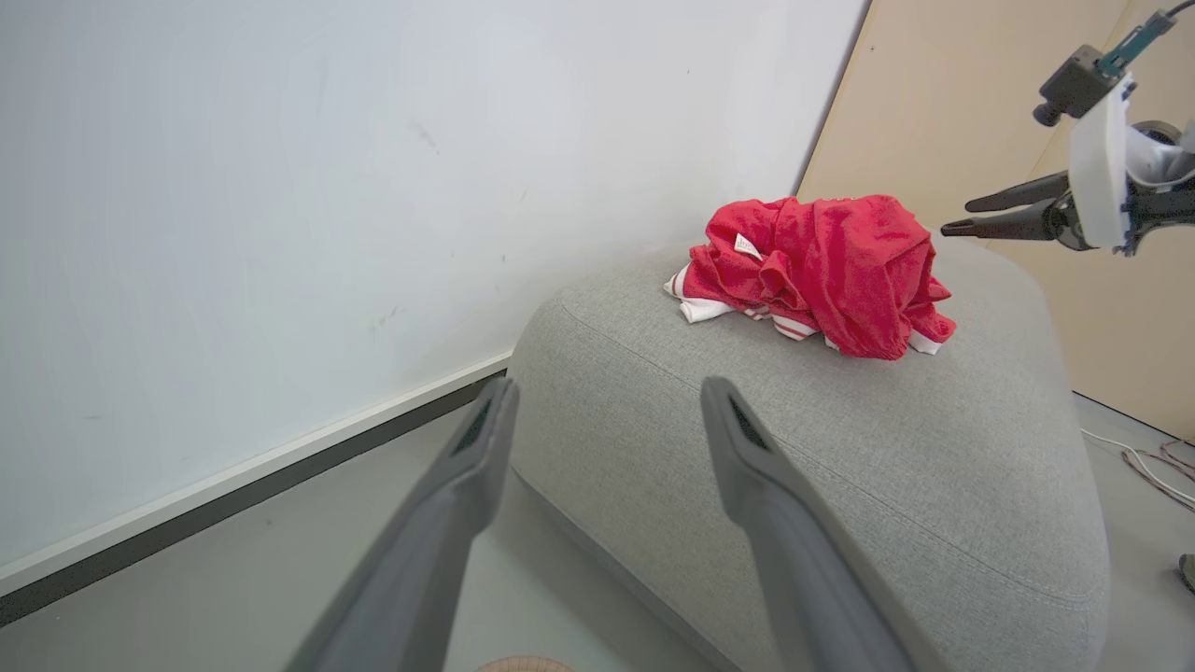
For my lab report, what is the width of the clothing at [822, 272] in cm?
13.2 centimetres.

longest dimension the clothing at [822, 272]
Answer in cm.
23.8 centimetres.

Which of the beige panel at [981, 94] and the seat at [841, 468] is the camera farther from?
The beige panel.

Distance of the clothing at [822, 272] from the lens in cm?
39.1 centimetres.

